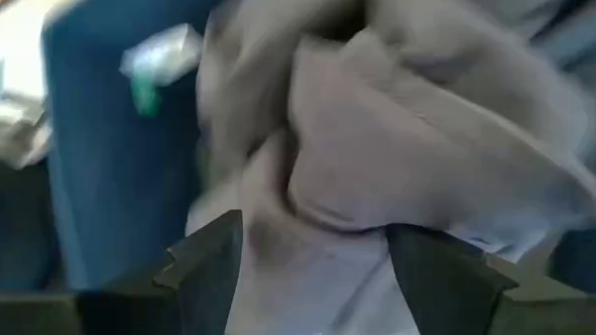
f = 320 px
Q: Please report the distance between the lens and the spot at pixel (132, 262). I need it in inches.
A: 7.9in
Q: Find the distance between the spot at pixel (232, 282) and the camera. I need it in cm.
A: 9.1cm
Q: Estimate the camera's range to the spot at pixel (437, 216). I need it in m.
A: 0.092m
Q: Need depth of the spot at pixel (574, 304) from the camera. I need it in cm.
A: 4.6cm
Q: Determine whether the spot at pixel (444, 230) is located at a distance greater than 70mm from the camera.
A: yes
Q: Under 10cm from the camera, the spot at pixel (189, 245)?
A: yes
